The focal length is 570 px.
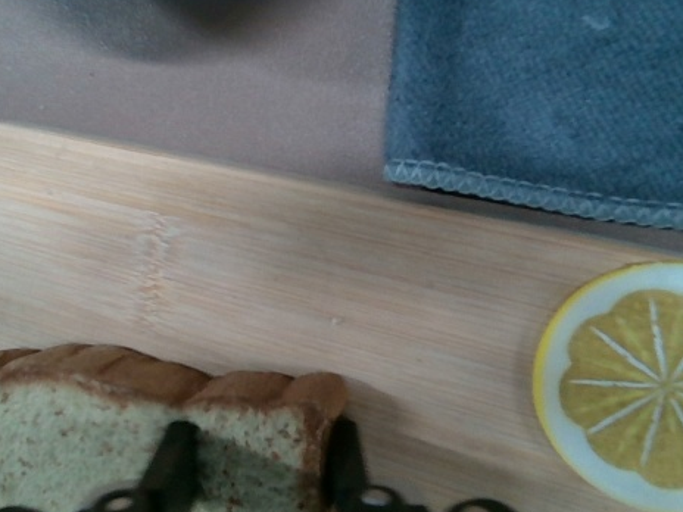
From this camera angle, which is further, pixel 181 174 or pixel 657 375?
pixel 181 174

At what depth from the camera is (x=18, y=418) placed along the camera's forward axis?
165 mm

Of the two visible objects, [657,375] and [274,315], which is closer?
[657,375]

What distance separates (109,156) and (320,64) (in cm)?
6.8

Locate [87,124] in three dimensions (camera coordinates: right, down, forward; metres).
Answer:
(-0.082, -0.043, 0.177)

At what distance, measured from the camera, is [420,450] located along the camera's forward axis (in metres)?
0.153

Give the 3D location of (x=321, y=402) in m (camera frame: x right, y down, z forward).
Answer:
(-0.005, 0.037, 0.144)

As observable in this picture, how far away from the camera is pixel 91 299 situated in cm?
17.3

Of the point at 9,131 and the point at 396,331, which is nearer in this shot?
the point at 396,331

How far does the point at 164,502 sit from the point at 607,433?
102mm

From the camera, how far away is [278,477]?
5.66 inches

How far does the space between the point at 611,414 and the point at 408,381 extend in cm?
4.8

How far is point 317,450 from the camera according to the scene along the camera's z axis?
0.140 m

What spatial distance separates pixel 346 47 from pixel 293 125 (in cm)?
2.5

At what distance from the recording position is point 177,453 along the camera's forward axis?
139mm

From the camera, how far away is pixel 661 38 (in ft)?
0.430

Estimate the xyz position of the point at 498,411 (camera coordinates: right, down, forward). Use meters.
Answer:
(0.039, 0.039, 0.146)

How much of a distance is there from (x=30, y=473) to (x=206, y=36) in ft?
0.465

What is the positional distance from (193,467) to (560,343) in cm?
9.9

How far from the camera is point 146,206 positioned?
6.42 inches

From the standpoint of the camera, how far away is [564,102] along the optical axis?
138mm
